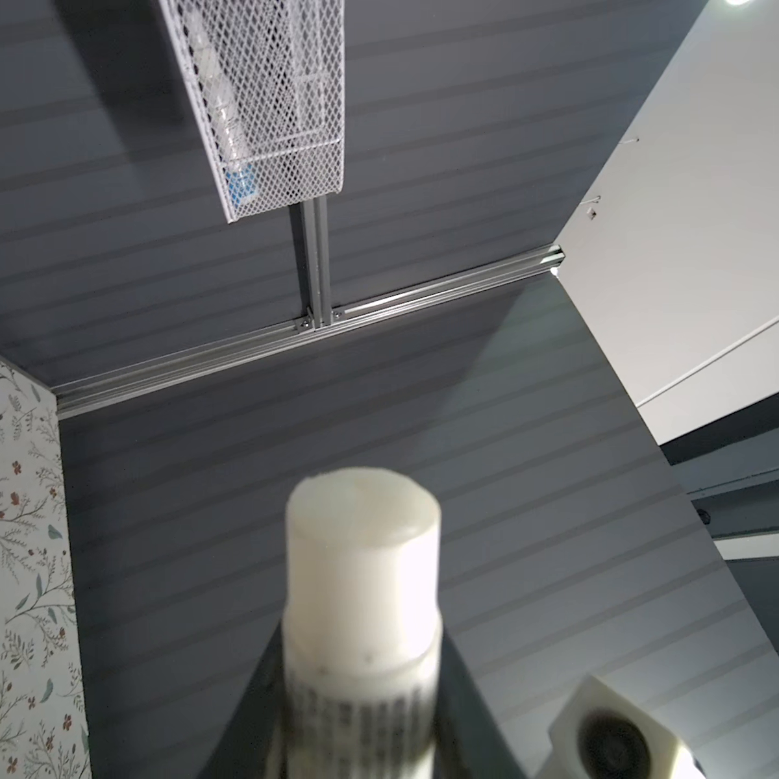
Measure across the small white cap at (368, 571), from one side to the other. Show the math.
True size ~ 2.3 cm
Opposite edges: (287, 571), (437, 572)
Size in the image = sqrt((437 - 287)**2 + (572 - 571)**2) = 150 px
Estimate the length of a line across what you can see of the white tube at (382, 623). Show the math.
True size ~ 2.5 cm
Opposite edges: (282, 623), (441, 623)
Size in the image = 441 - 282 = 159 px
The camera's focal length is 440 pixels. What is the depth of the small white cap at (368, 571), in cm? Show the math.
Distance = focal length * true size / size in the image = 440 * 2.3 / 150 = 6.7 cm
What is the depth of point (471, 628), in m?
0.633
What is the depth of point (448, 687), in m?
0.069
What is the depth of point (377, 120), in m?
0.494
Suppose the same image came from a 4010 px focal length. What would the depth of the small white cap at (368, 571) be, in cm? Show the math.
Distance = focal length * true size / size in the image = 4010 * 2.3 / 150 = 61.5 cm
